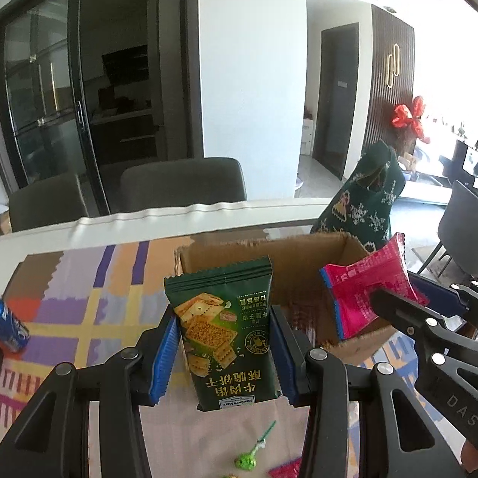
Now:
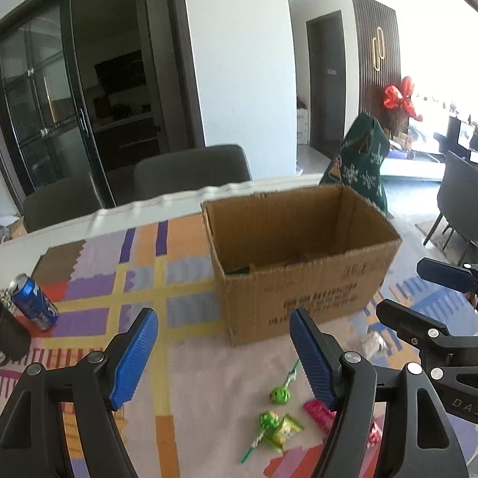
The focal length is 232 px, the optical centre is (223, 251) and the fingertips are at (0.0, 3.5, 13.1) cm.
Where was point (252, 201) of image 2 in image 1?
[238, 250]
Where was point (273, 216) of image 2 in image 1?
[263, 264]
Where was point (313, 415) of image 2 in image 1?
out of view
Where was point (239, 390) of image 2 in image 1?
[204, 449]
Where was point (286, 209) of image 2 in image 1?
[278, 258]
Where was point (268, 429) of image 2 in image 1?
out of view
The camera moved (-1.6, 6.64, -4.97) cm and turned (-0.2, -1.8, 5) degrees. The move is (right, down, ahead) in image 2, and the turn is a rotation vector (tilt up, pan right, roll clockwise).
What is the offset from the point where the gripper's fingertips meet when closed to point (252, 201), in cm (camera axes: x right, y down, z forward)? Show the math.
In image 1: (238, 250)
Lens distortion: small
Corrected for the turn = (238, 250) rotated by (0.2, 1.8, -5) degrees = (245, 248)
Parallax in y = 248 − 201 = 47 px
Pixels from centre = 248 − 251 = -3 px
Depth = (focal length × move down − pixels from centre × move ahead) / parallax = (232 × 6.64 − (-3) × (-4.97)) / 47 = (1540.48 − 14.91) / 47 = 1525.57 / 47 = 32.5 cm
Right of the camera = (x − centre x) × depth / focal length = (252 − 223) × 32.5 / 232 = 4.1 cm
Down from the camera = (y − centre y) × depth / focal length = (201 − 251) × 32.5 / 232 = -7.0 cm
Offset = (right, down, depth) − fingertips = (4.1, -7.0, 32.5) − (0.0, 3.5, 13.1) = (4.1, -10.5, 19.4) cm
Between the fingers? no
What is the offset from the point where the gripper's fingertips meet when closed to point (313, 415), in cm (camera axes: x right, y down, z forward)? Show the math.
In image 1: out of view, so can't triangulate
Depth by eye ≈ 21.1 cm
Right of the camera ≈ 10.8 cm
Down from the camera ≈ 19.6 cm
Offset = (right, down, depth) − fingertips = (10.8, 19.6, 21.1) − (0.0, 3.5, 13.1) = (10.8, 16.1, 8.0) cm
Between the fingers? no
